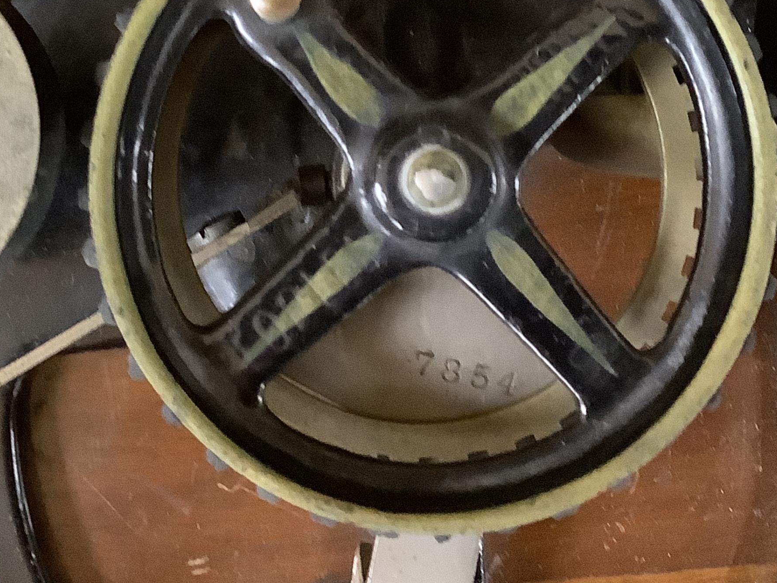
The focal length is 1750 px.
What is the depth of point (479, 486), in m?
0.252
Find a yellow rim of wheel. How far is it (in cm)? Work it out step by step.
Pixel: (755, 236)
Edges: (114, 53), (749, 327)
Span in the image = sqrt((749 - 114)^2 + (327 - 53)^2) = 692 px
True span: about 9.8 cm
Distance = focal length * true span / span in the image = 1750 * 9.8 / 692 = 24.8 cm
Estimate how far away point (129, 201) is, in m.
0.250
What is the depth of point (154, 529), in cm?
31.4
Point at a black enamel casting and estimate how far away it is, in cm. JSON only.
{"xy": [423, 238], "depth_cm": 25.3}
